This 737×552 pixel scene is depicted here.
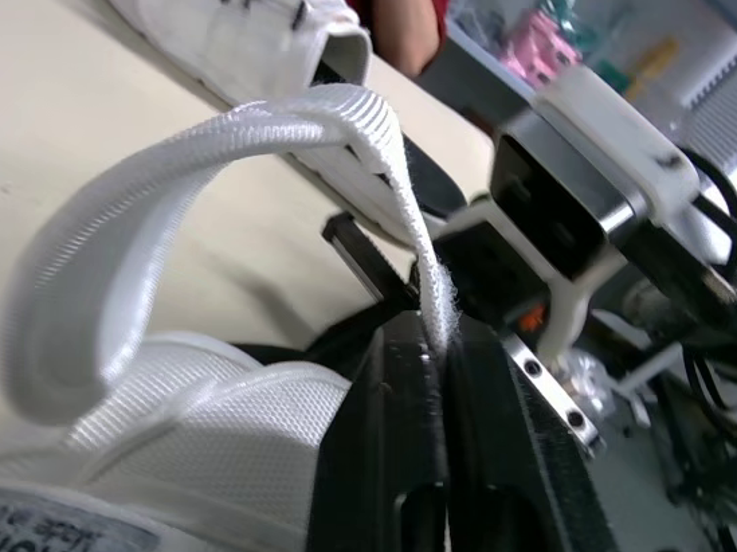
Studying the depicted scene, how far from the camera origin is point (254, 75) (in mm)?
290

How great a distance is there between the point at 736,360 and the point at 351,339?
228 mm

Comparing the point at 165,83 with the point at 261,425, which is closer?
the point at 261,425

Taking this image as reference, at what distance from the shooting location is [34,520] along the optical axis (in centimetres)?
8.3

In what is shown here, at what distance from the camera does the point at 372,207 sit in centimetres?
30.6

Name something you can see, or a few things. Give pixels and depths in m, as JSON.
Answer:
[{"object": "white strap", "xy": [224, 137], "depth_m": 0.066}]

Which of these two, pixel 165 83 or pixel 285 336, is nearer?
pixel 285 336

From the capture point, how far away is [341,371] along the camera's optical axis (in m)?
0.162

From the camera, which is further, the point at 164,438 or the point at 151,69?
the point at 151,69

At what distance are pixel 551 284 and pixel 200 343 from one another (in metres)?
0.107

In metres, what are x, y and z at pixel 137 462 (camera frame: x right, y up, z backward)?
(-0.044, -0.036, -0.101)

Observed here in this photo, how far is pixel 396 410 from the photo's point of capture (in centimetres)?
6.4

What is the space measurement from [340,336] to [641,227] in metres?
0.090

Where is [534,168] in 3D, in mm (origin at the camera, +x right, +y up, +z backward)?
(43, 27, -134)

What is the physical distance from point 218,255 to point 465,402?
0.544 feet

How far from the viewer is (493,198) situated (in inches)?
6.72

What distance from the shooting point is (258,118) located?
0.069 metres

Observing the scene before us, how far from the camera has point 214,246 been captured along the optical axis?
0.216m
